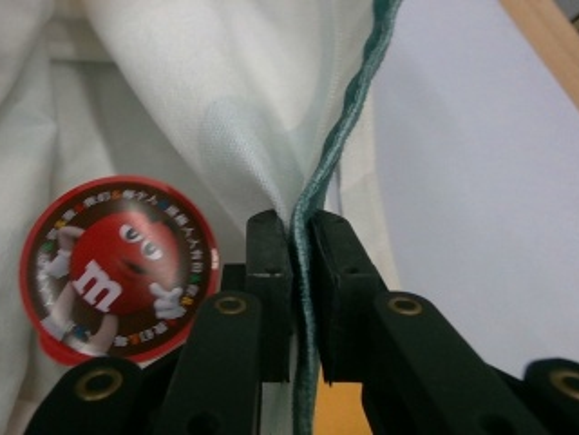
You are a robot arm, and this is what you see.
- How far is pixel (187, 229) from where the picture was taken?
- 0.134 m
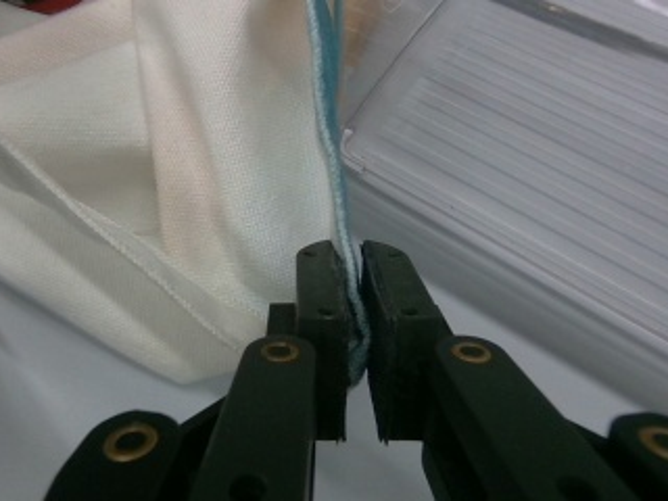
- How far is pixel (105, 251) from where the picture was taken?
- 0.128 m
